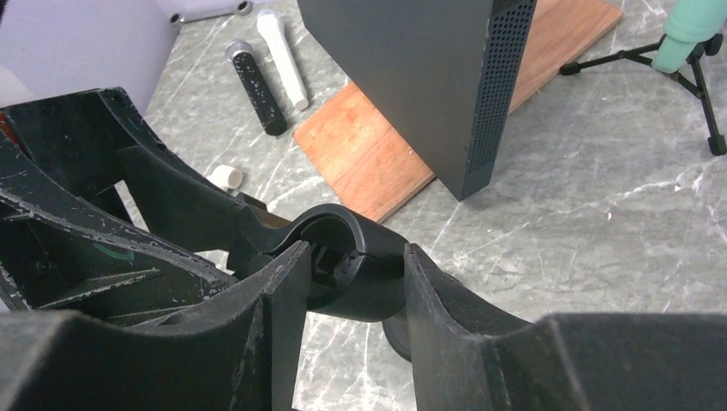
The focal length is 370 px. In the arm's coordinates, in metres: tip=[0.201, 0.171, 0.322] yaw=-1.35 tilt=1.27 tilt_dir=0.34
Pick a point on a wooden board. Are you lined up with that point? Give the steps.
Wooden board: pixel (369, 166)
Spot straight below the gripper: (355, 250)
Gap right in the image ≈ -0.114 m (measured in the arm's xy plane; from this camera angle, the point appears right of the landing spot)
Gap up in the image ≈ 0.205 m
Image right, in the arm's axes = (cos(yaw), sin(yaw)) = (cos(-1.35), sin(-1.35)) = (0.219, -0.976)
Image up, in the arm's axes = (-sin(yaw), cos(yaw)) = (0.976, 0.219)
Move = gap right × image right + gap up × image up = -0.114 × (0.219, -0.976) + 0.205 × (0.976, 0.219) = (0.175, 0.156) m
Goal = tip + move = (0.201, 0.171) + (0.175, 0.156) = (0.376, 0.327) m
Length of the move = √(0.175² + 0.156²) = 0.234 m
Lined up (within 0.02 m)? 0.234 ≥ 0.02, so no
